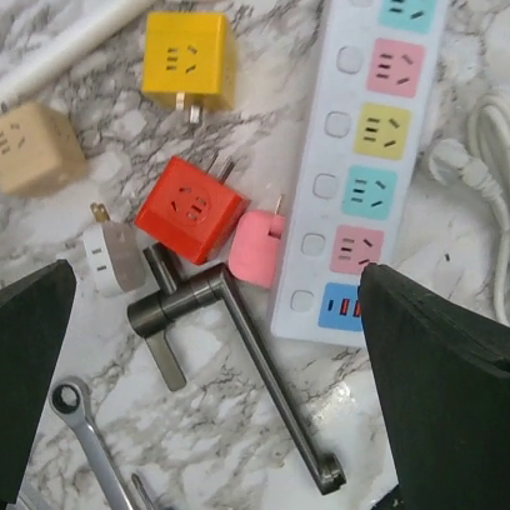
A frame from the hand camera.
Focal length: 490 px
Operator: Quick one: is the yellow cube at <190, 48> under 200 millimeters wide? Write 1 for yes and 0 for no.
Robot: 1
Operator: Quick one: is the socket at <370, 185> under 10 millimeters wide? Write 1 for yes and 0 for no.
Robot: 0
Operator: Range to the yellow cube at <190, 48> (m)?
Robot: 0.348 meters
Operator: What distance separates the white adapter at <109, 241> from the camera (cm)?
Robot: 36.0 centimeters
